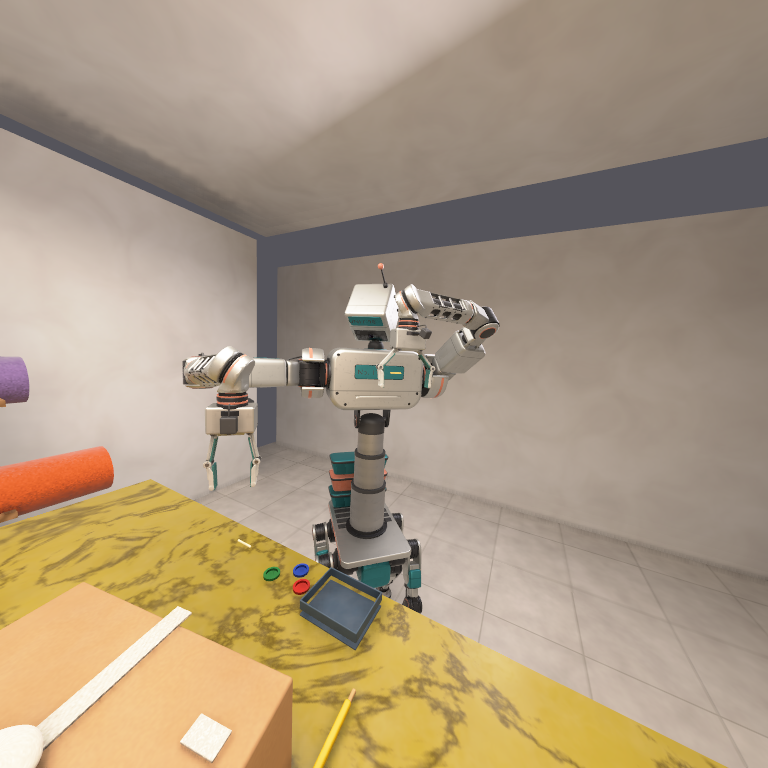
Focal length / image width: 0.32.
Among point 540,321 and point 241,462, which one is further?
point 241,462

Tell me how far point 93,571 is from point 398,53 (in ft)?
6.923

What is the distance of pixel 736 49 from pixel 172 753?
2.484m

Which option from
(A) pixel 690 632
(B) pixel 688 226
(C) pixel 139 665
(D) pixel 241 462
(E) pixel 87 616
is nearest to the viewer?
(C) pixel 139 665

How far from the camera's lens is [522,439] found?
2.459m

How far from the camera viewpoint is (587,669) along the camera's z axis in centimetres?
126.0

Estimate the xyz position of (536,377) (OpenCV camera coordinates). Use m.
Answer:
(1.302, -0.056, 2.370)

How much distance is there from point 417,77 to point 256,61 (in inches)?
28.11

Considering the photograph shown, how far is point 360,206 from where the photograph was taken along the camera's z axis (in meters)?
2.410

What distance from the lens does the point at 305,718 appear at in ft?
1.571

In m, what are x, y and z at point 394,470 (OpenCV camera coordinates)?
(0.116, 0.959, 3.076)

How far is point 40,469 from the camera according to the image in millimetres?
1189

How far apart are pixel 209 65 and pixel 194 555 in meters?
2.004

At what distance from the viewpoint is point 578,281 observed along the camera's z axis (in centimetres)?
218.3

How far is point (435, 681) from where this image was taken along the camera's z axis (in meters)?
0.543

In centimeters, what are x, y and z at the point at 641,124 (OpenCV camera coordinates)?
(133.5, -134.5, 143.8)

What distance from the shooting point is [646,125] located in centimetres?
144.3

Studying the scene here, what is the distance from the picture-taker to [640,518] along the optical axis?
2.126 meters

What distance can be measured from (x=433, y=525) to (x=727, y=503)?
2.013 meters

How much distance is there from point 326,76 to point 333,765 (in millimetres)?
2176

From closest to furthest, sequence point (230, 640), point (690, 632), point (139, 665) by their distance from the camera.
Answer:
point (139, 665) < point (230, 640) < point (690, 632)

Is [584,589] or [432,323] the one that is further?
[432,323]
